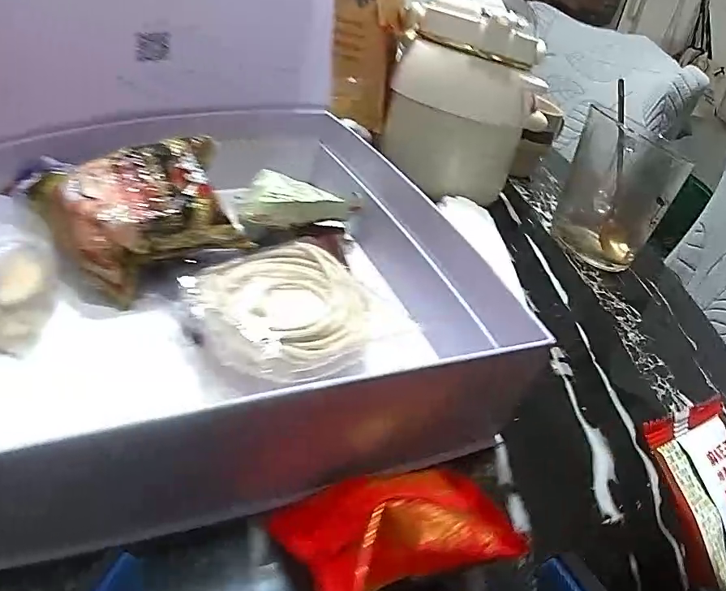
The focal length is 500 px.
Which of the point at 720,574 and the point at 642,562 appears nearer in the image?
the point at 720,574

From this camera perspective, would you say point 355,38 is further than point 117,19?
Yes

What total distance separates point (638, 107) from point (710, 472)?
1.709ft

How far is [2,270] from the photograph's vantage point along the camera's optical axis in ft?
0.573

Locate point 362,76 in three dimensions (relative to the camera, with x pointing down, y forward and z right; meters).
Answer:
(-0.151, 0.318, 0.001)

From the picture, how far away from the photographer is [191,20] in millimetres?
252

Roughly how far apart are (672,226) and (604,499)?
76.92 inches

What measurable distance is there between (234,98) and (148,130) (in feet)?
0.175

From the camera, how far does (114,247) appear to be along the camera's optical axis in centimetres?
19.7

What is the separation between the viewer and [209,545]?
0.138m

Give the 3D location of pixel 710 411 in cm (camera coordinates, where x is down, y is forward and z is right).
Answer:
(3.4, 14.4, 12.6)

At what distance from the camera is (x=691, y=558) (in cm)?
11.2

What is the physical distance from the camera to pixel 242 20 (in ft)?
0.869

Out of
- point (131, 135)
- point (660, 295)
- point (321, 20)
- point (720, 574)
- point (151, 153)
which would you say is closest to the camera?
point (720, 574)

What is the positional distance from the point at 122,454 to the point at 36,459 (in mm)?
22

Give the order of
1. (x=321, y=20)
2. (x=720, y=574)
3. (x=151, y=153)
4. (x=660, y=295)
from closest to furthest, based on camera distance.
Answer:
(x=720, y=574), (x=151, y=153), (x=321, y=20), (x=660, y=295)

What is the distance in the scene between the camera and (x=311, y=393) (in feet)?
0.402

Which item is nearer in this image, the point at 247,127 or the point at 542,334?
the point at 542,334

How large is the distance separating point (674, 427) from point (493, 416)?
6.8 centimetres

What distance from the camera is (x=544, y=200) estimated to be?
431 millimetres

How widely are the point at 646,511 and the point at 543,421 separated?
65 mm

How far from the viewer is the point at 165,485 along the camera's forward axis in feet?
0.395

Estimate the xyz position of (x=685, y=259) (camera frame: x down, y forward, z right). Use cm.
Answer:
(-5.3, 41.6, 31.3)
